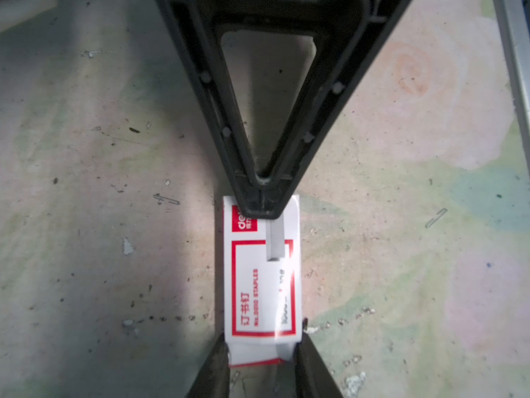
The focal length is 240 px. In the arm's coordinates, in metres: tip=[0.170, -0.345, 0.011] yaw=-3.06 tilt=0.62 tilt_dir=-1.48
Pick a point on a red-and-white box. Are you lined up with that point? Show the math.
Red-and-white box: at (262, 281)
Where the gripper would land if lowered straight down: (259, 344)
Gap right in the image ≈ 0.001 m
Gap up in the image ≈ 0.024 m
Image right, in the arm's axes = (cos(yaw), sin(yaw)) = (cos(-3.06), sin(-3.06)) = (-0.997, -0.082)
Image up, in the arm's axes = (-sin(yaw), cos(yaw)) = (0.082, -0.997)
Move = gap right × image right + gap up × image up = 0.001 × (-0.997, -0.082) + 0.024 × (0.082, -0.997) = (0.001, -0.024) m
New position = tip + move = (0.170, -0.345) + (0.001, -0.024) = (0.171, -0.369) m
Distance to move = √(0.001² + (-0.024)²) = 0.024 m
Lined up (within 0.02 m)? 0.024 ≥ 0.02, so no
